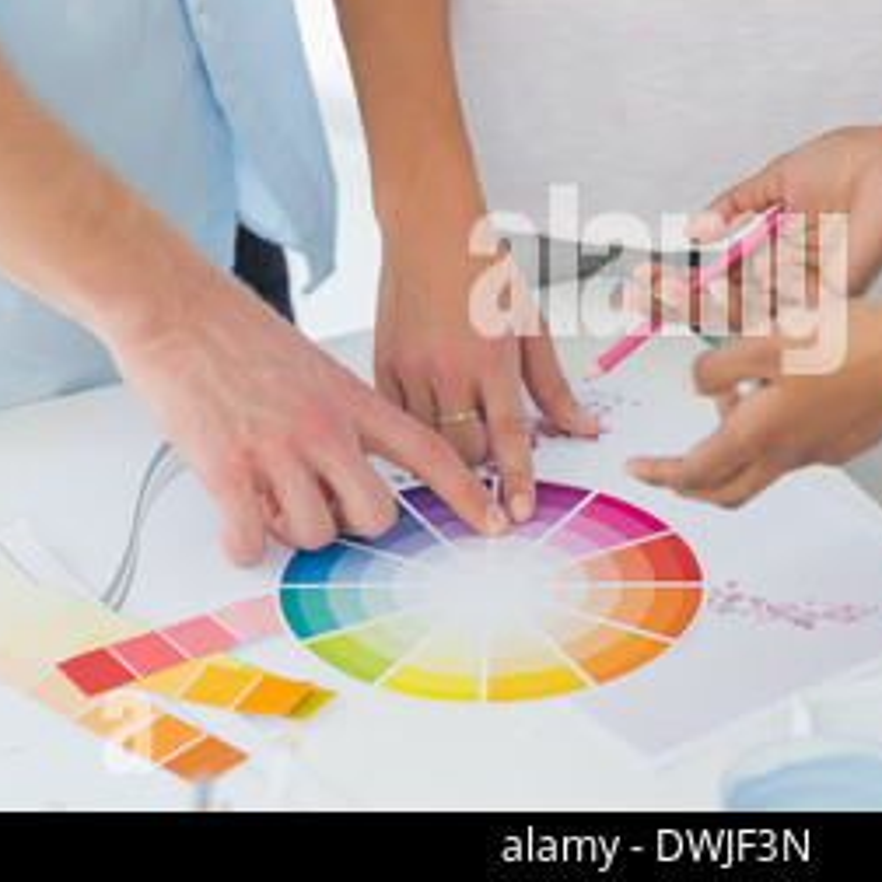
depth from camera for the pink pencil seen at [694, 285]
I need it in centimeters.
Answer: The depth is 125.6 cm.
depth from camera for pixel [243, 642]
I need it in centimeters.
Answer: The depth is 114.8 cm.
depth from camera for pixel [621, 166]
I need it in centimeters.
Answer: The depth is 140.8 cm.
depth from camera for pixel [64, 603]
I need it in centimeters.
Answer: The depth is 116.9 cm.
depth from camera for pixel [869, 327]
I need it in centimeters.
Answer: The depth is 106.7 cm.
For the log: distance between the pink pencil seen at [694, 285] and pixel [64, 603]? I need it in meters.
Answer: Approximately 0.330 m.
